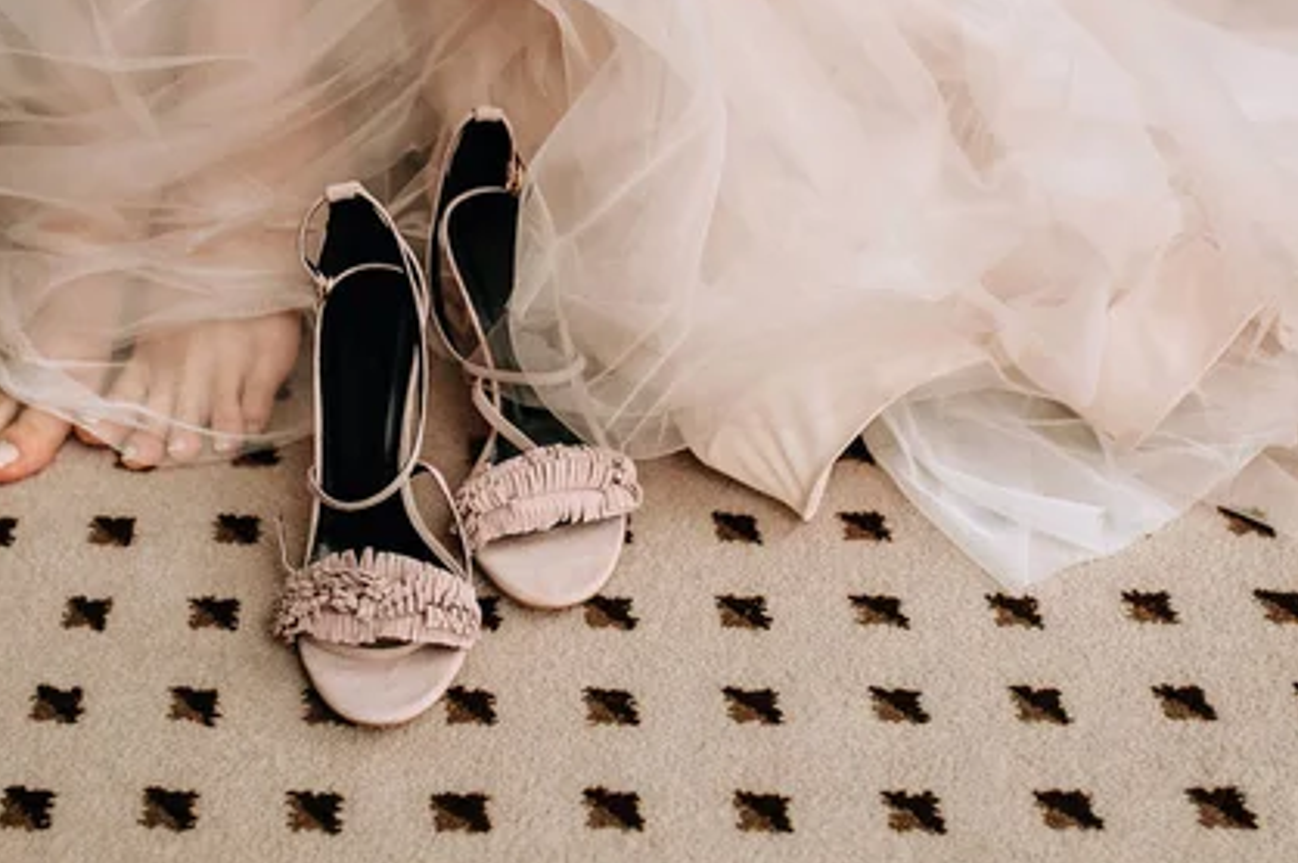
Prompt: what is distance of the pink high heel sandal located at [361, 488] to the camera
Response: 106.7 centimetres.

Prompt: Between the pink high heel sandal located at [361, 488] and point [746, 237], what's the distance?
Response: 19.9 centimetres.

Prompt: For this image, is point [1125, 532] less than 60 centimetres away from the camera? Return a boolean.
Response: False

